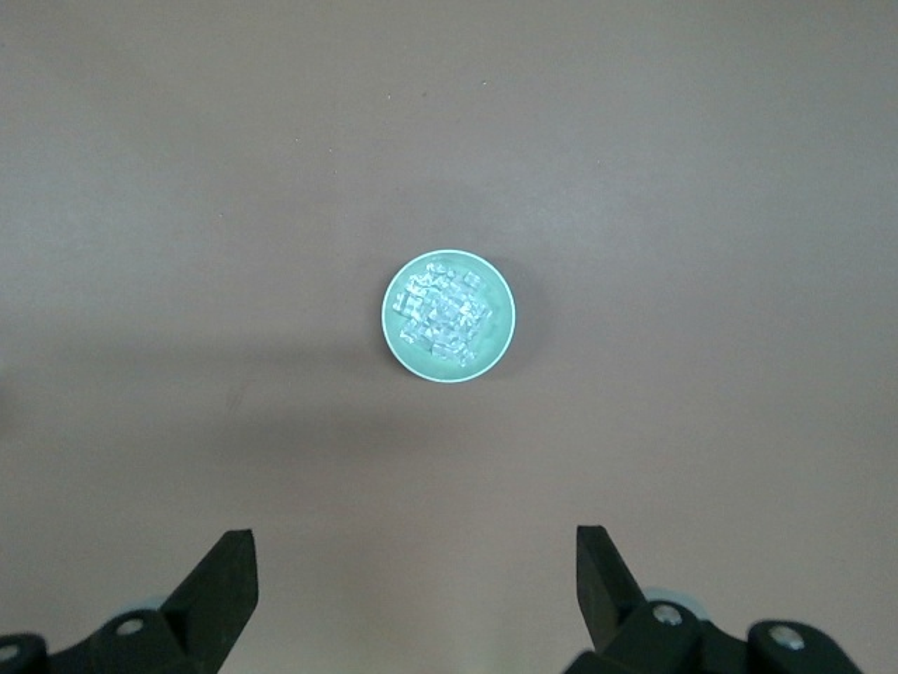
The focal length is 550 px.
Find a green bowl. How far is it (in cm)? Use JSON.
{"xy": [491, 343], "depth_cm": 57.0}
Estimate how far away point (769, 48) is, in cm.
55.9
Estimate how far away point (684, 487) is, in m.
0.62
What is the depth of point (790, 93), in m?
0.56
